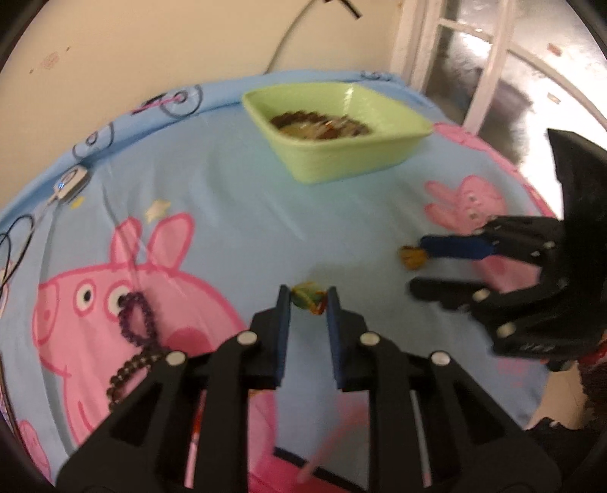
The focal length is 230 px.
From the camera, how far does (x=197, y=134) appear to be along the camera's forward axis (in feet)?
0.863

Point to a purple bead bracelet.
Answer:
[137, 315]

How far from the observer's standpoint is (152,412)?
47 millimetres

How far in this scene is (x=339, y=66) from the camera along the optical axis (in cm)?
41.8

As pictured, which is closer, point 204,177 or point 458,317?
point 458,317

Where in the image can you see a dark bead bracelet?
(125, 372)

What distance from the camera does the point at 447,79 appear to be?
42.9cm

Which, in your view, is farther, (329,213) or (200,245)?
(329,213)

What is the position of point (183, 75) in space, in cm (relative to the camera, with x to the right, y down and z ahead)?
(-20.0, -27.0, 27.1)

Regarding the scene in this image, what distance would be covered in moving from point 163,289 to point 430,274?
0.193m

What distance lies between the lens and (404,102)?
406 mm

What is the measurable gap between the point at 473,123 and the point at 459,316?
51.6 centimetres

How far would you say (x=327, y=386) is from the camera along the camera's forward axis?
11.1cm

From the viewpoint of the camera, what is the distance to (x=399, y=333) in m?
0.131

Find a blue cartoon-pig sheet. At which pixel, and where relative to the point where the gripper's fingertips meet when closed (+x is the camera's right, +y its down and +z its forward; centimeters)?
[235,212], offset (-5.7, -5.7, 5.2)

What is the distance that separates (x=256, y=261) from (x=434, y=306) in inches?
5.07

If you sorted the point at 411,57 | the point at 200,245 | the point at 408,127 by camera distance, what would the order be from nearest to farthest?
1. the point at 200,245
2. the point at 408,127
3. the point at 411,57

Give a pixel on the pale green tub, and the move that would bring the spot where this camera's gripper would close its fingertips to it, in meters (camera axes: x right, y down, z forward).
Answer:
(315, 167), offset (0.007, -0.094, 0.052)

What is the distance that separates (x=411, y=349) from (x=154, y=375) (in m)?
0.137

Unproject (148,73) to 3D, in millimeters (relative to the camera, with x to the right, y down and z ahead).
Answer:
(-247, -260, 230)

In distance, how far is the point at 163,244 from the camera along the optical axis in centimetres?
15.9
